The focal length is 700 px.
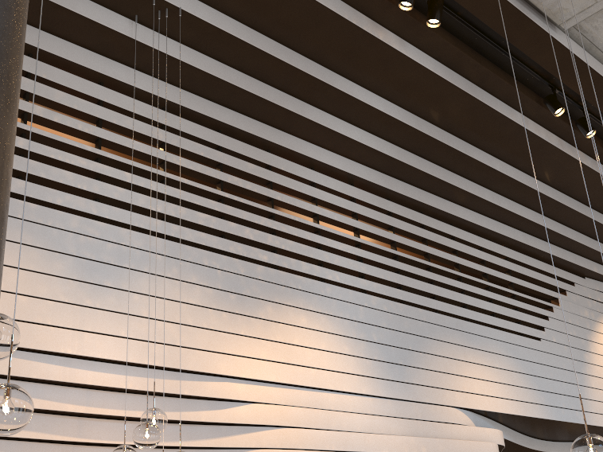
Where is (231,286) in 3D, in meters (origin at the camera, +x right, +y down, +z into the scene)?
(-0.58, 0.51, 5.86)

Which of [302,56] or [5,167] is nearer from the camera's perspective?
[5,167]

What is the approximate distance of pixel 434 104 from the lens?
24.3ft

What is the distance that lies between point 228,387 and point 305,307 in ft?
3.92

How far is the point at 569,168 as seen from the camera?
8843 millimetres

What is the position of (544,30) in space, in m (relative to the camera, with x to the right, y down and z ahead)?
(2.27, -1.82, 6.74)

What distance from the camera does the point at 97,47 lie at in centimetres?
572

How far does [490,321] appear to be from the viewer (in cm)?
850

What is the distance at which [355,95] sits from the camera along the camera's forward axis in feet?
22.6

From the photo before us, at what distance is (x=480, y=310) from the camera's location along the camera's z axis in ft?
28.2

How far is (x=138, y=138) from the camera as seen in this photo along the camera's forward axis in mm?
5956

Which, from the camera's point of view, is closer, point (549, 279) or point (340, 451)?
point (340, 451)

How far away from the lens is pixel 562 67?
23.9ft

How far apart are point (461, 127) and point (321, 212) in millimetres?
1942

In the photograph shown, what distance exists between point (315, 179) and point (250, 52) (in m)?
1.59

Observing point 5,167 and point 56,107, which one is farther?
point 56,107

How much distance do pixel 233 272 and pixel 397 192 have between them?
271cm

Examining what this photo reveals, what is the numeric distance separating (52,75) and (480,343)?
5.46 metres

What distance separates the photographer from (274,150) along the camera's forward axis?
698cm

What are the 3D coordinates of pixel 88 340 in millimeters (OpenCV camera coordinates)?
(-1471, 794, 4782)

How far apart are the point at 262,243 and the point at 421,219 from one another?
8.82ft

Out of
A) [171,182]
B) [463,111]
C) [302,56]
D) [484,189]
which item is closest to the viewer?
[171,182]

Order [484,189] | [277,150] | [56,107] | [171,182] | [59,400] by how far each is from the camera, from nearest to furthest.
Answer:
[59,400] < [56,107] < [171,182] < [277,150] < [484,189]
